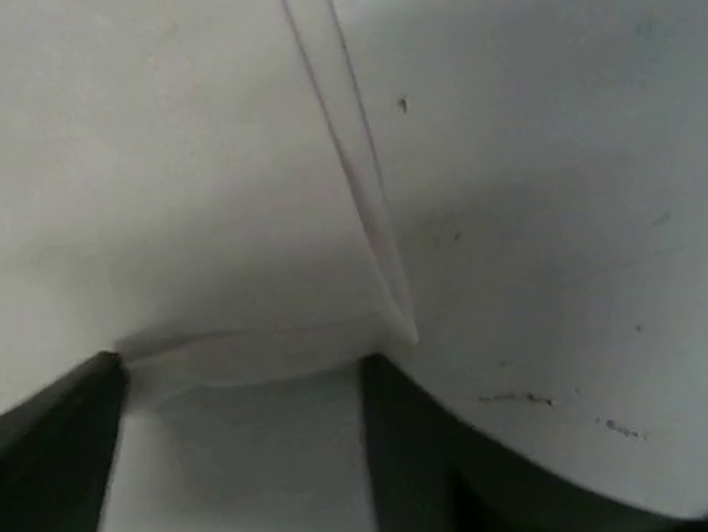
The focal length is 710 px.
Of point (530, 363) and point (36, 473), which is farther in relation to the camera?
point (530, 363)

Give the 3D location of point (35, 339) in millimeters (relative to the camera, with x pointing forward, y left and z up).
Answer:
(144, 68, -16)

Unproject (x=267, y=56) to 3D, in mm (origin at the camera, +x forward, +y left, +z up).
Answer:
(122, 15, 36)

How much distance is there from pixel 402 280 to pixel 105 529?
97 millimetres

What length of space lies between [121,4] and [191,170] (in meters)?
0.031

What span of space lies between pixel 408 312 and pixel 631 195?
0.045 meters

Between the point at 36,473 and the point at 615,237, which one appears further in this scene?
the point at 615,237

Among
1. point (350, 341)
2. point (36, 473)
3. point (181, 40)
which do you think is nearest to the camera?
point (36, 473)

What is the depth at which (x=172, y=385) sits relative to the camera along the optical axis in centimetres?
14.8

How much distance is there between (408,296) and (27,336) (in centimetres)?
8.1

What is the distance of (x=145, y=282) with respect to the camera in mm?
139

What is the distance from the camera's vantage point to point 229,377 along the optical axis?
14.8 centimetres

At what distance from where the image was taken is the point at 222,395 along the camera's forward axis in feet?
0.490

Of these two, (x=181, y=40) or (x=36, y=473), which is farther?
(x=181, y=40)

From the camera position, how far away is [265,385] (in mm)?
148

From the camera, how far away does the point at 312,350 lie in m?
0.145

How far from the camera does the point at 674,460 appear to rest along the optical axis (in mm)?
154

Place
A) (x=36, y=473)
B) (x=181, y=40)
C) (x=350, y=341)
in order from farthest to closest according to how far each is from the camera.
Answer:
1. (x=350, y=341)
2. (x=181, y=40)
3. (x=36, y=473)

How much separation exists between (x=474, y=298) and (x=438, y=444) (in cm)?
4.9

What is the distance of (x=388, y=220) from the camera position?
0.440 ft

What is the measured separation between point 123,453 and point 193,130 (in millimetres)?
77

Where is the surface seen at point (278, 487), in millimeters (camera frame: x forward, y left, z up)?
(159, 17, -51)

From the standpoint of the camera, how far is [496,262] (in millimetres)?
137
